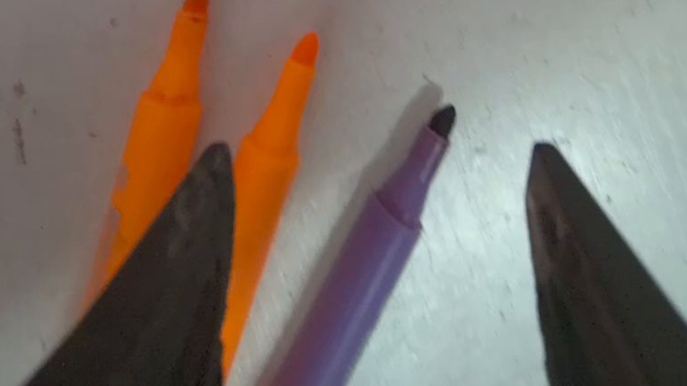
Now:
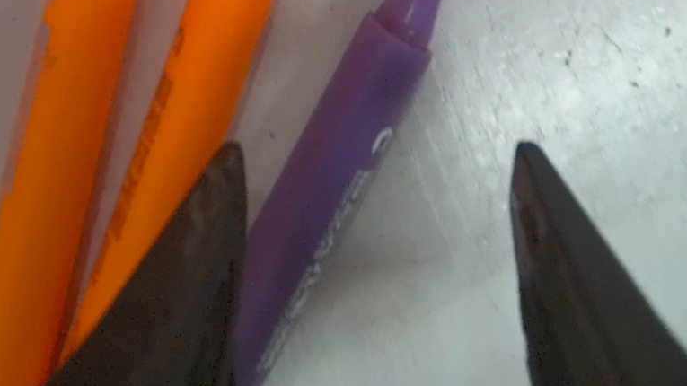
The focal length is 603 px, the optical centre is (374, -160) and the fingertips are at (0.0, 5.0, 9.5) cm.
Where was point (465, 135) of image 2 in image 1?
[447, 292]
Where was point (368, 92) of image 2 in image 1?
[372, 263]
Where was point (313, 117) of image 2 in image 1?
[327, 280]
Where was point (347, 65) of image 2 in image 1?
[354, 237]
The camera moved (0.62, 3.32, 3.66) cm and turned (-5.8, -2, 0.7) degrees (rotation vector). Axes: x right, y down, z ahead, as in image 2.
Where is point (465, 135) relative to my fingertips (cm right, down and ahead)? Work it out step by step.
In image 1: (447, 292)
Lens distortion: small, but non-square pixels can throw off triangulation
Depth ~ 12.0 cm
Right of the camera ~ 1.8 cm
Down from the camera ~ 5.5 cm
From the fingertips = (right, down, depth) - fingertips = (1.8, 5.5, 12.0) - (0.0, 5.0, 9.5) = (1.8, 0.5, 2.5) cm
Between the fingers? no
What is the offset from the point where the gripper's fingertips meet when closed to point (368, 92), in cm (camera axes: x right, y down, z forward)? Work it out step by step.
In image 1: (372, 263)
Lens distortion: small, but non-square pixels can throw off triangulation
Depth ~ 10.9 cm
Right of the camera ~ -0.1 cm
Down from the camera ~ 4.3 cm
From the fingertips = (right, down, depth) - fingertips = (-0.1, 4.3, 10.9) - (0.0, 5.0, 9.5) = (-0.1, -0.7, 1.4) cm
Between the fingers? no
